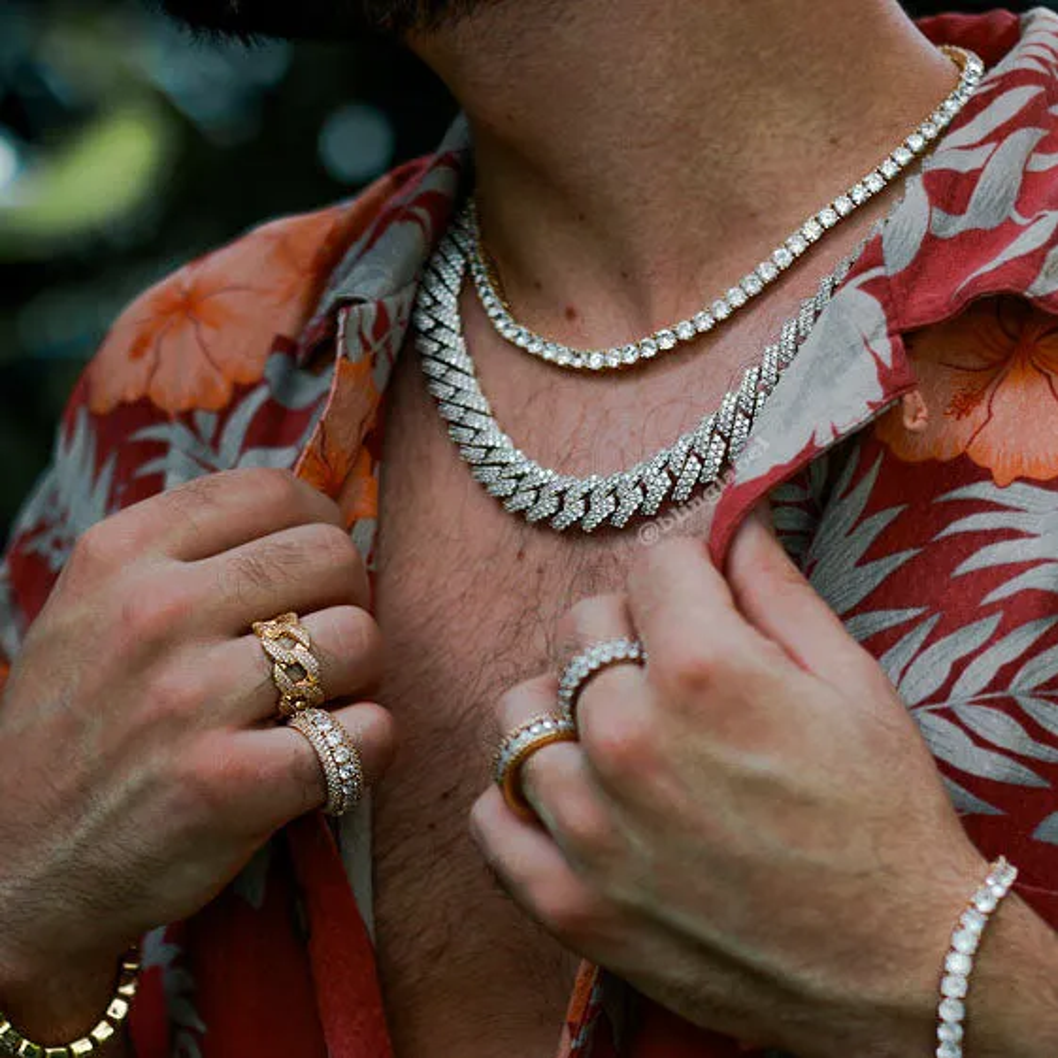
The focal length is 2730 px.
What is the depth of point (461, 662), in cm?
75.5
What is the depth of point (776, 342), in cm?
73.1
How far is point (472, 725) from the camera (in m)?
0.75
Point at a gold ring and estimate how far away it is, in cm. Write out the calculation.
Pixel: (523, 751)
Edge pixels: (504, 798), (553, 715)
Size in pixels = √((553 - 504)² + (798 - 715)²) = 96 px
Physical size ≈ 2.3 cm
Distance = focal length × physical size / size in pixels = 2730 × 2.3 / 96 = 65.4 cm
